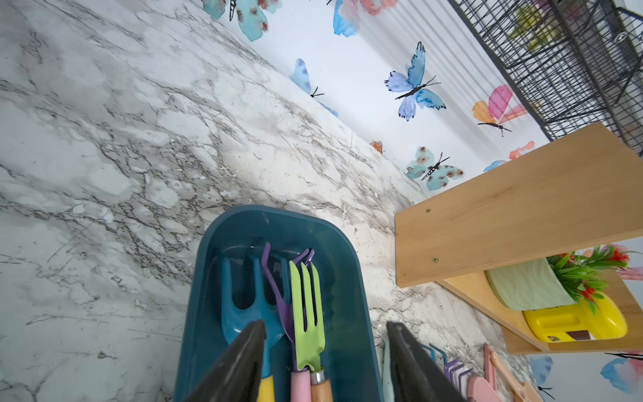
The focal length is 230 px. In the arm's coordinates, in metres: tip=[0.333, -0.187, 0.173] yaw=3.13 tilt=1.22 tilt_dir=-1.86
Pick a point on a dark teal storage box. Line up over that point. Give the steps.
Dark teal storage box: pixel (248, 225)
Spot straight below the gripper: (216, 362)
Gap right in the image ≈ -0.009 m (measured parallel to the ground, though from here the point appears right of the landing spot)
Gap up in the image ≈ 0.106 m
Image right, in the arm's axes = (cos(yaw), sin(yaw)) = (cos(3.13), sin(3.13)) = (-1.000, 0.012)
Image up, in the arm's axes = (-sin(yaw), cos(yaw)) = (-0.012, -1.000)
Move = gap right · image right + gap up · image up = -0.009 · (-1.000, 0.012) + 0.106 · (-0.012, -1.000) = (0.008, -0.106) m
Goal = tip + move = (0.333, -0.187) + (0.008, -0.106) = (0.341, -0.293) m
Distance to move = √(0.008² + (-0.106)²) = 0.106 m
Lined up before moving (within 0.02 m)? 0.106 ≥ 0.02, so no
